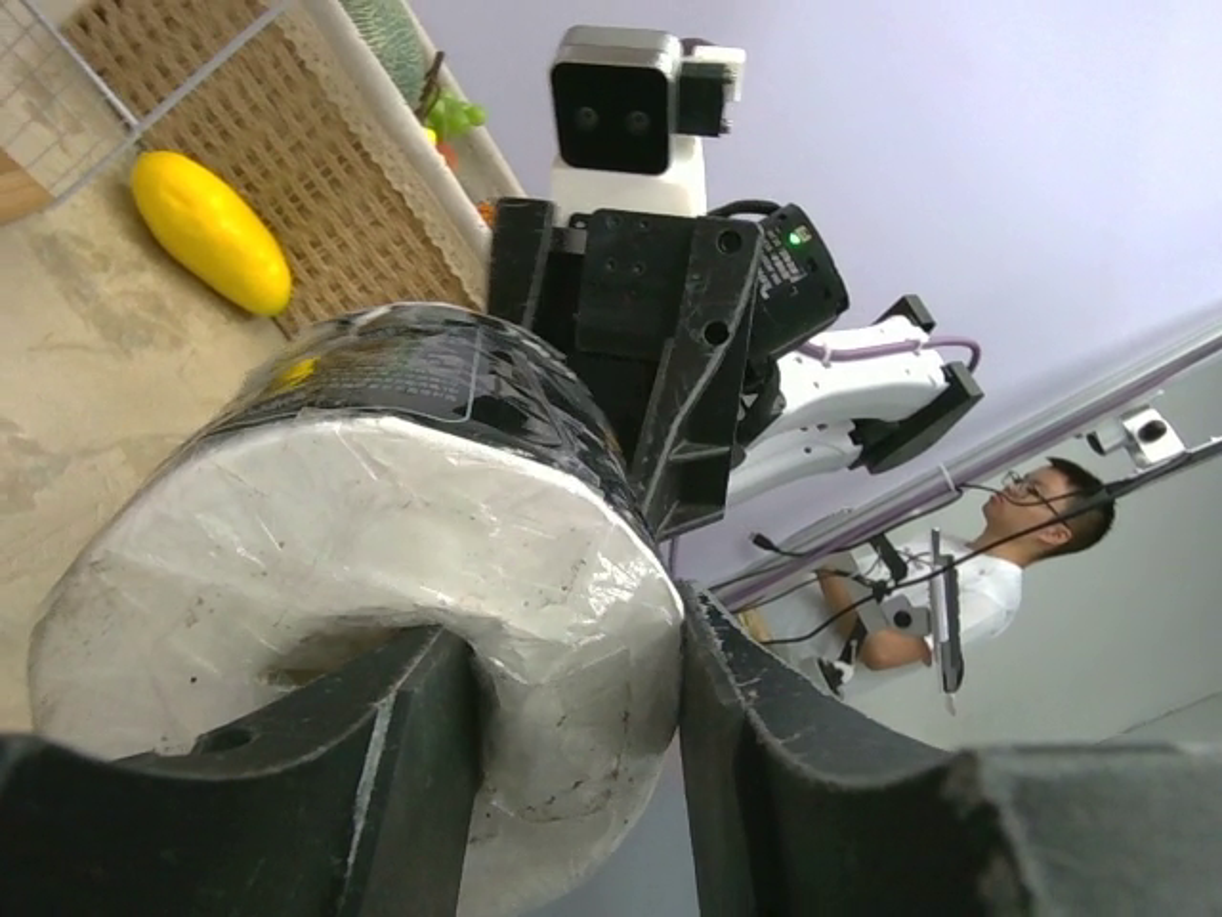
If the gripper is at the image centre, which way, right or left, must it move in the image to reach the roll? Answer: left
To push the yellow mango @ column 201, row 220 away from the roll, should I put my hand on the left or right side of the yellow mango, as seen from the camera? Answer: right
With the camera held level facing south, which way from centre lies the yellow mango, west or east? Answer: east
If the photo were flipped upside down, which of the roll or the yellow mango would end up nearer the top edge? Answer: the roll
